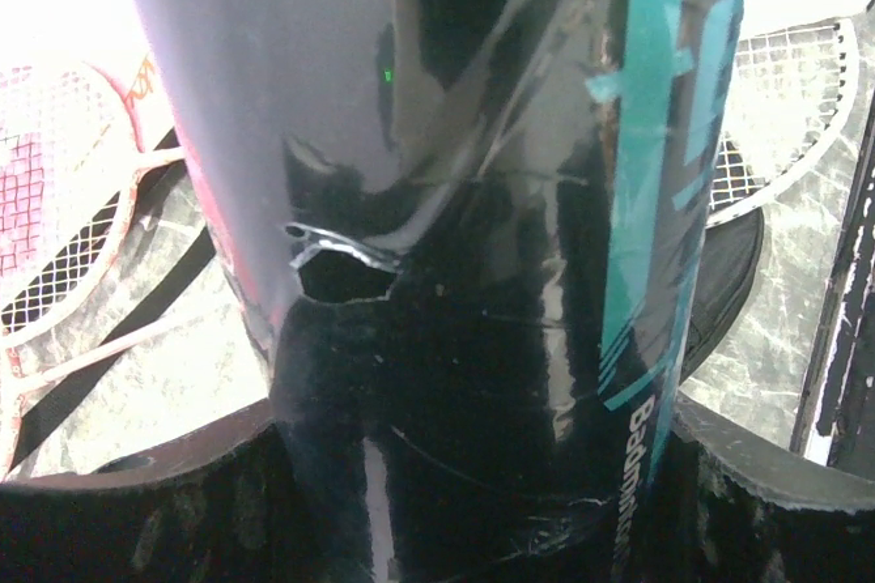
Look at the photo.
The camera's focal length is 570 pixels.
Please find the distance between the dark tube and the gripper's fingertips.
10.4 centimetres
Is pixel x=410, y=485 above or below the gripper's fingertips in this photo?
below
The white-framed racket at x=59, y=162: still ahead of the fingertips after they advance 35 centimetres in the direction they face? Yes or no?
no
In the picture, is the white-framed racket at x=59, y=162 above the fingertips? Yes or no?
yes
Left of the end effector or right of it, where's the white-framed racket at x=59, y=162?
left
